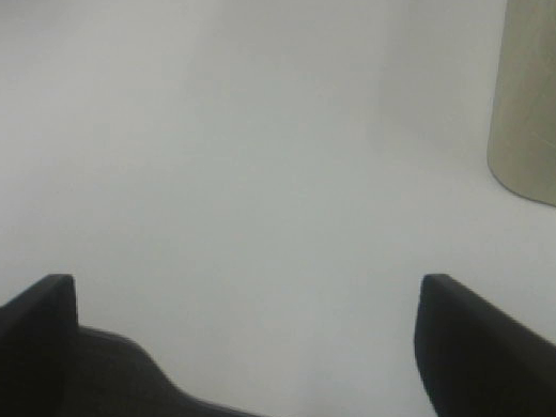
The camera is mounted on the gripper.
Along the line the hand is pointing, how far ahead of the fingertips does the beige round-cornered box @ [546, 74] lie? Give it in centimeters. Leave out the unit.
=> 20.1
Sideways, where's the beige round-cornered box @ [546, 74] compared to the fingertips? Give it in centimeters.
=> right by 17.4
